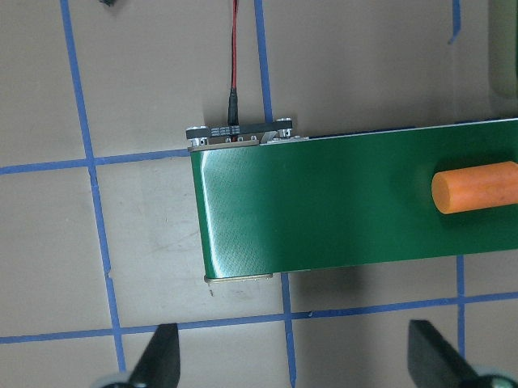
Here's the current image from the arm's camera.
Prompt: How much reach is still needed along the approach axis to get level with the orange cylinder?
(a) 114 millimeters (b) 237 millimeters
Response: (b) 237 millimeters

Prompt: To center the gripper on the orange cylinder, go left or right?
(a) left (b) right
Response: (b) right

